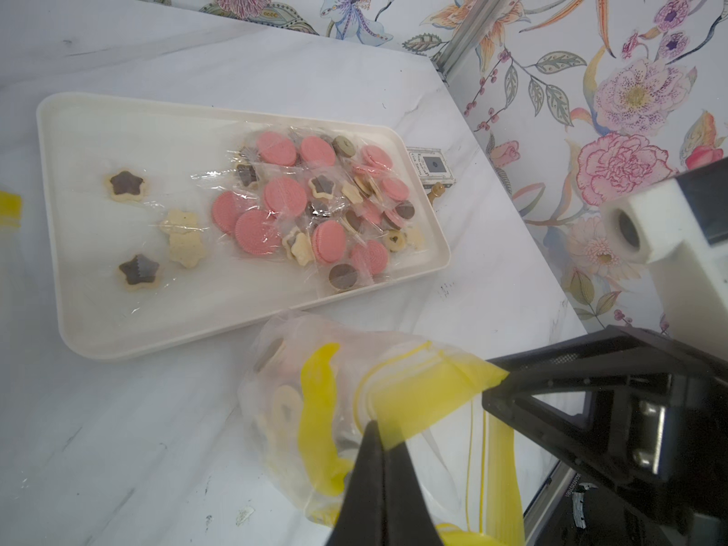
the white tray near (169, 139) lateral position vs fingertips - Left 21.6 centimeters.
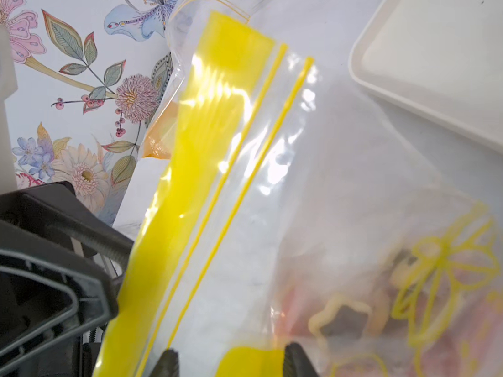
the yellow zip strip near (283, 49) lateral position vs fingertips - Right 1.4 centimeters.
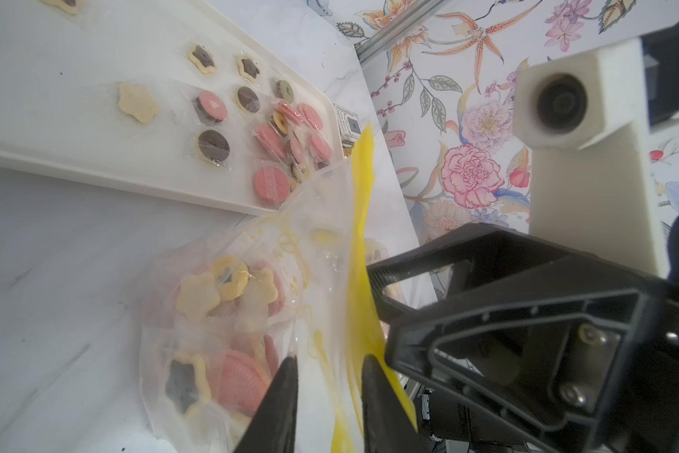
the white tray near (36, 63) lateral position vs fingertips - Left 19.9 centimeters.
